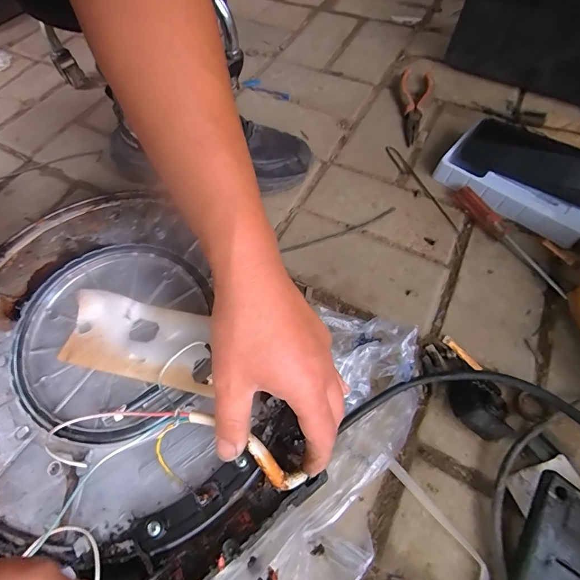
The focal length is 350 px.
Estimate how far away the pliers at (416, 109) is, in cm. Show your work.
Edge pixels: (427, 72), (408, 147)
Physical size parallel to the image plane ~ 12.0 cm
Apparent size = sqrt((427 - 408)**2 + (147 - 72)**2) = 77 px
Distance = focal length * physical size / apparent size = 350 * 12.0 / 77 = 54.5 cm
